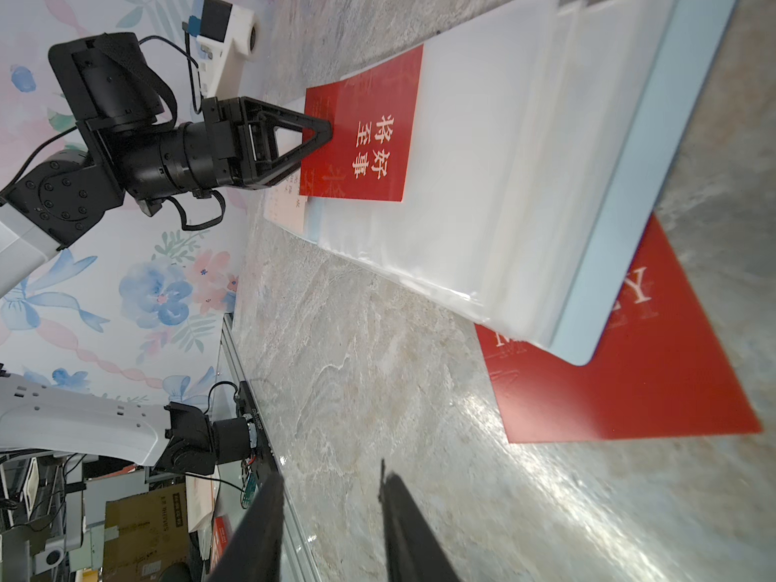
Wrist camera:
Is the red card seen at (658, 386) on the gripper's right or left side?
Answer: Right.
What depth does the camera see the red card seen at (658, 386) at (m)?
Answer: 0.133m.
